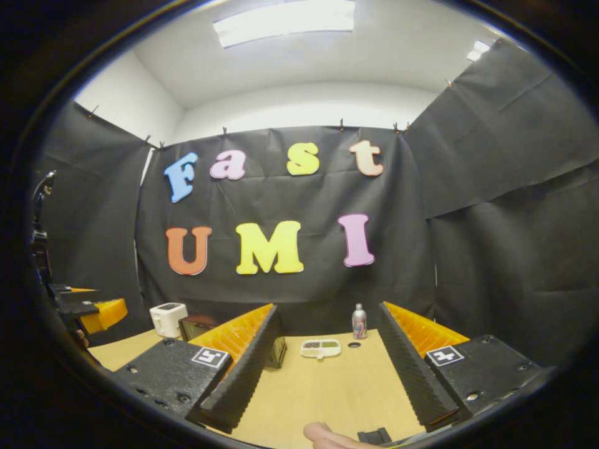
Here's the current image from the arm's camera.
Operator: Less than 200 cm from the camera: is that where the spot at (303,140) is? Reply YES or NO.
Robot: YES
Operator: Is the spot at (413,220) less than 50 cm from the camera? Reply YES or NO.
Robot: NO
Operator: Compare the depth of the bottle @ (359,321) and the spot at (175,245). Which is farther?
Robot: the spot at (175,245)
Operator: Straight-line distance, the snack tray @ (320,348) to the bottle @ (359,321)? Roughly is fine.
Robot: 21 cm
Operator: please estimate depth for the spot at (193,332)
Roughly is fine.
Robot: 54 cm
